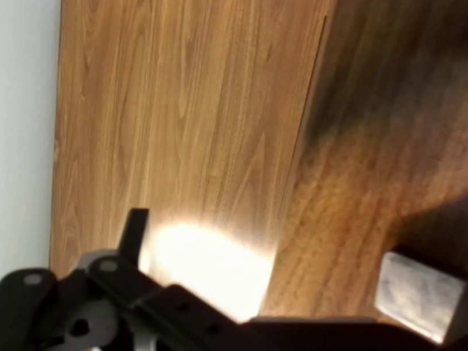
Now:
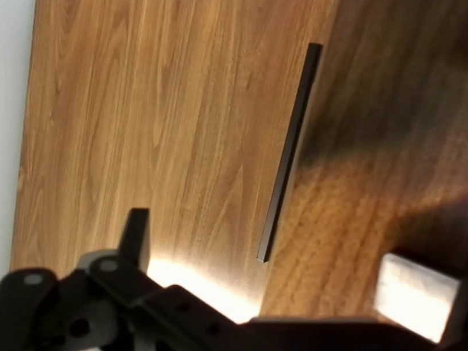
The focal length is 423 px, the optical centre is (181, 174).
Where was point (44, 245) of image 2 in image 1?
[81, 212]
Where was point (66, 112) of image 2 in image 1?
[96, 87]
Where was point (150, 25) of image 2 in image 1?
[173, 0]
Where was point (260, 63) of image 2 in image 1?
[279, 35]
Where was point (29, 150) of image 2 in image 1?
[62, 125]
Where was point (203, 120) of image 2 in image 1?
[225, 91]
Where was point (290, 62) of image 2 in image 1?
[308, 34]
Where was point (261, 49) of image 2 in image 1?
[280, 21]
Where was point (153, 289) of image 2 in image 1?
on the gripper
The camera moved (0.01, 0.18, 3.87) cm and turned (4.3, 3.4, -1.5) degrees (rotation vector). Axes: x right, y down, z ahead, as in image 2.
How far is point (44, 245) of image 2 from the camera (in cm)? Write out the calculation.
Match in image 1: (81, 212)
Lens distortion: small
Corrected for the turn = (81, 212) rotated by (-4.3, -3.4, 1.5) degrees = (52, 242)
Disparity in x = 52 - 44 = 8 px, too small to triangulate
Estimated depth: about 75.5 cm
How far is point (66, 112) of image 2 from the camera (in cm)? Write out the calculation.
Match in image 1: (96, 87)
Lens distortion: small
Corrected for the turn = (96, 87) rotated by (-4.3, -3.4, 1.5) degrees = (73, 116)
Disparity in x = 73 - 66 = 7 px, too small to triangulate
Estimated depth: about 68.9 cm
